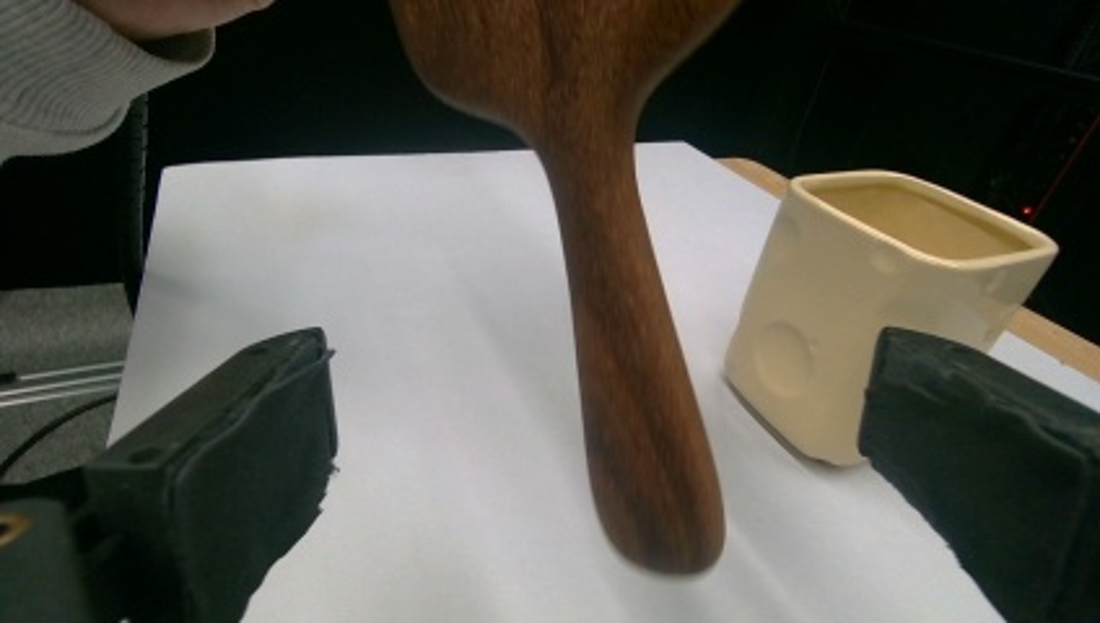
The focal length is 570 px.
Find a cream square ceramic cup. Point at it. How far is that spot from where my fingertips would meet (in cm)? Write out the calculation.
Where the fingertips would meet: pixel (593, 344), depth ≈ 11.2 cm
Cream square ceramic cup: pixel (888, 253), depth ≈ 19.7 cm
Forward = object depth − fingertip depth = 19.7 − 11.2 = 8.5 cm
Right of the fingertips ≈ 11.0 cm
Down from the fingertips ≈ -2.7 cm
Distance = √(forward² + right² + down²) = √(8.5² + 11.0² + (-2.7)²) = 14.2 cm
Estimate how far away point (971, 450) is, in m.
0.070
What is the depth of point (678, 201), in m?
0.488
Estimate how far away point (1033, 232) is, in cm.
22.1
